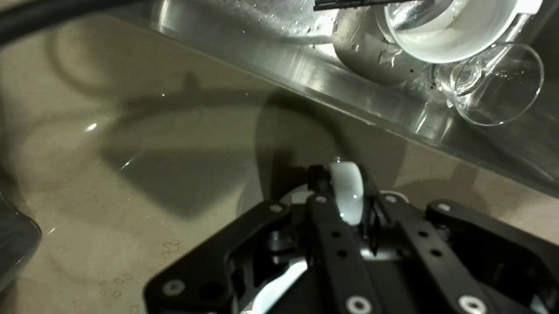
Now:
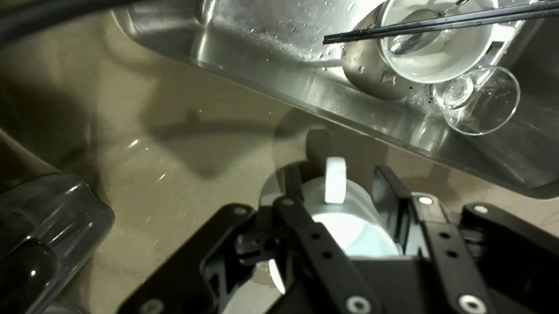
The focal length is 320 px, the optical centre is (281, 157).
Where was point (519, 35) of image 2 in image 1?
[540, 9]
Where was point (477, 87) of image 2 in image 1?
[486, 70]
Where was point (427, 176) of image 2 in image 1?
[449, 178]
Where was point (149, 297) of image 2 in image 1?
on the gripper
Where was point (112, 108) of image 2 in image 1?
[24, 85]
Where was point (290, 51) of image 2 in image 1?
[271, 23]
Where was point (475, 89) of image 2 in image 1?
[484, 72]
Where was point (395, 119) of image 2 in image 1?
[394, 106]
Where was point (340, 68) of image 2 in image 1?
[331, 45]
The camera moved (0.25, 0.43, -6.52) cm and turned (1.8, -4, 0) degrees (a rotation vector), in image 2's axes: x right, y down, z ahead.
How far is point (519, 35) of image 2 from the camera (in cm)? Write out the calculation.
Same point in image 1: (540, 9)
Lens distortion: small
With the camera's turn undone = (540, 9) rotated by (-1.8, 4, 0) degrees = (575, 12)
Shift in x = 575 - 519 = 56 px
Pixels from centre = 575 - 281 = 294 px
Depth = (focal length * move right - pixels from centre * move ahead) / shift = (320 * 0.25 - 294 * (-6.52)) / 56 = (80 - (-1916.88)) / 56 = 1996.88 / 56 = 35.7 cm
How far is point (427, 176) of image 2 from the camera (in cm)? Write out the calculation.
Same point in image 1: (449, 178)
Lens distortion: small
With the camera's turn undone = (449, 178) rotated by (-1.8, 4, 0) degrees = (479, 189)
Shift in x = 479 - 427 = 52 px
Pixels from centre = 479 - 281 = 198 px
Depth = (focal length * move right - pixels from centre * move ahead) / shift = (320 * 0.25 - 198 * (-6.52)) / 52 = (80 - (-1290.96)) / 52 = 1370.96 / 52 = 26.4 cm
